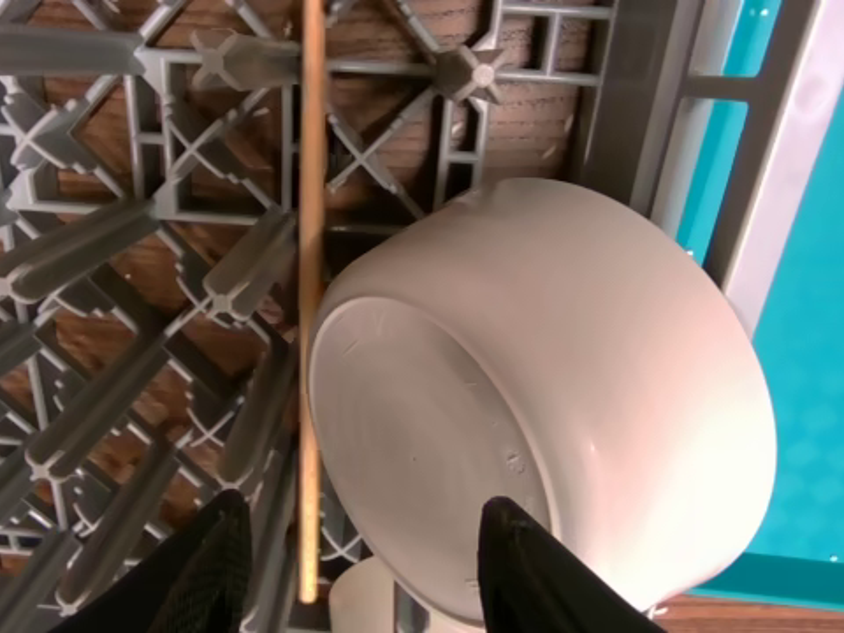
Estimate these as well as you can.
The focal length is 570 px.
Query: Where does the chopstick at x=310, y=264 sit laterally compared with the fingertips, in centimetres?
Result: 1.9 cm left
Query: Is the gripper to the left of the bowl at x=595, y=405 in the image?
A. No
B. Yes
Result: B.
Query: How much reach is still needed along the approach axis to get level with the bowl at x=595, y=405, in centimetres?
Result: 1.2 cm
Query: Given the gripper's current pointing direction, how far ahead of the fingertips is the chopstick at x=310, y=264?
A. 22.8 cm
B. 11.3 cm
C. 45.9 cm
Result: B.
